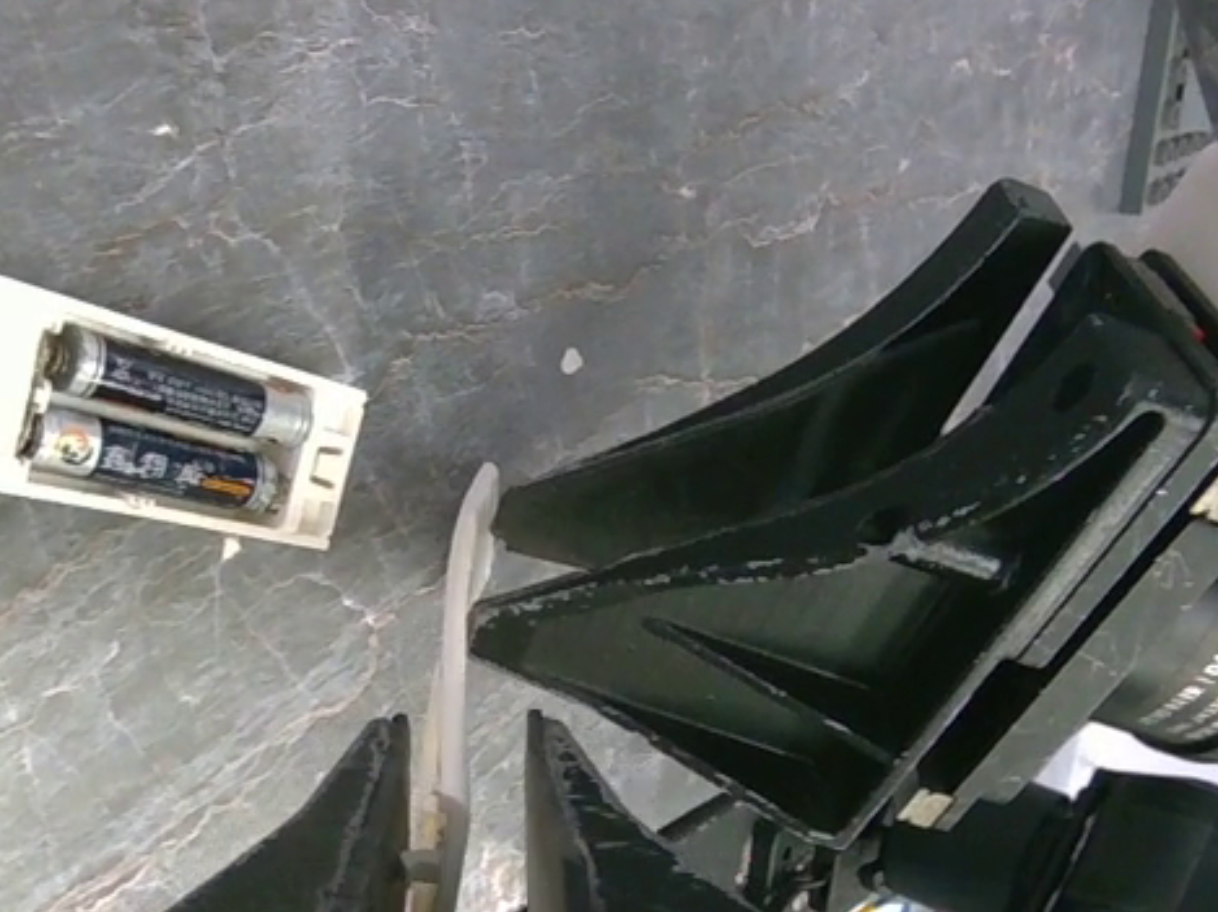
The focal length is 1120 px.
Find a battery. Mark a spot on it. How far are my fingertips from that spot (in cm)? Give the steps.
Where the fingertips would meet: at (465, 753), depth ≈ 14.9 cm
Battery: at (110, 370), depth ≈ 16.3 cm
Forward = object depth − fingertip depth = 16.3 − 14.9 = 1.4 cm
Right of the fingertips ≈ -5.2 cm
Down from the fingertips ≈ -5.4 cm
Distance = √(forward² + right² + down²) = √(1.4² + (-5.2)² + (-5.4)²) = 7.6 cm
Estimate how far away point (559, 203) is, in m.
0.249
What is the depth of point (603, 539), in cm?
24.2
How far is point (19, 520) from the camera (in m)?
0.183
